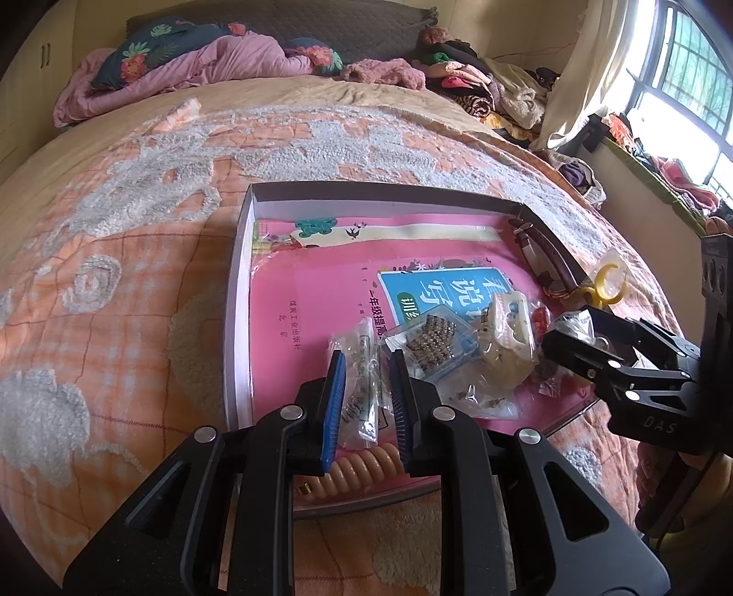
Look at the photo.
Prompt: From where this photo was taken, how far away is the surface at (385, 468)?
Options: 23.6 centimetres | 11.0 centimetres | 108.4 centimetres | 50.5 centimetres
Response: 11.0 centimetres

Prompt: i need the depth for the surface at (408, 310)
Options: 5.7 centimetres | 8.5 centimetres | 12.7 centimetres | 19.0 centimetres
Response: 19.0 centimetres

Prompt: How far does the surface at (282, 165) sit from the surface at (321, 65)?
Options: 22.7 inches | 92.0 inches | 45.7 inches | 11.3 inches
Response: 45.7 inches

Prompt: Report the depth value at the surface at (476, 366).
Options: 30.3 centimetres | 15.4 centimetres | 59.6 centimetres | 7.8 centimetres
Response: 15.4 centimetres

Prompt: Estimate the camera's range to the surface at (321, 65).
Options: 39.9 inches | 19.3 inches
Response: 39.9 inches

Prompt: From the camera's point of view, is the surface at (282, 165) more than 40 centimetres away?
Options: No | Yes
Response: No

